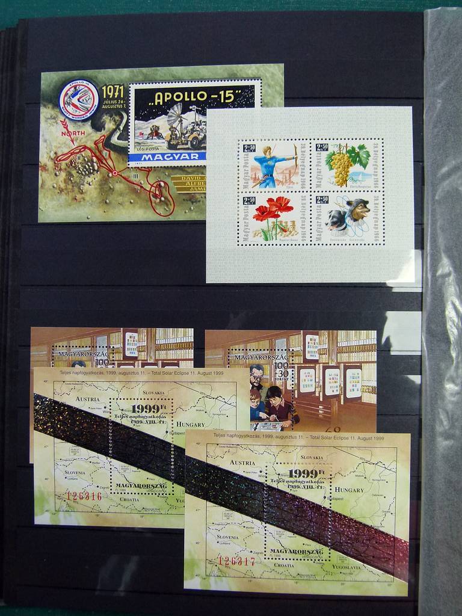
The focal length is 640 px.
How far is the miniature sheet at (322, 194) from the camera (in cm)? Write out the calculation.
Edge pixels: (205, 194), (414, 194)
Actual size ≈ 9.9 cm
Size in pixels = 414 - 205 = 209 px
Depth = focal length × actual size / size in pixels = 640 × 9.9 / 209 = 30.3 cm
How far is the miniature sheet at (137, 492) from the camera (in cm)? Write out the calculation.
Edge pixels: (32, 430), (249, 429)
Actual size ≈ 10.3 cm
Size in pixels = √((249 - 32)² + (430 - 429)²) = 217 px
Depth = focal length × actual size / size in pixels = 640 × 10.3 / 217 = 30.4 cm
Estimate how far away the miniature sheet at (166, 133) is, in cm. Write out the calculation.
Edge pixels: (40, 108), (283, 105)
Actual size ≈ 11.7 cm
Size in pixels = √((283 - 40)² + (108 - 105)²) = 243 px
Depth = focal length × actual size / size in pixels = 640 × 11.7 / 243 = 30.8 cm
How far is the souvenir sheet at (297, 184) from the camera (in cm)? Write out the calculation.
Edge pixels: (206, 195), (414, 195)
Actual size ≈ 9.8 cm
Size in pixels = 414 - 206 = 208 px
Depth = focal length × actual size / size in pixels = 640 × 9.8 / 208 = 30.2 cm
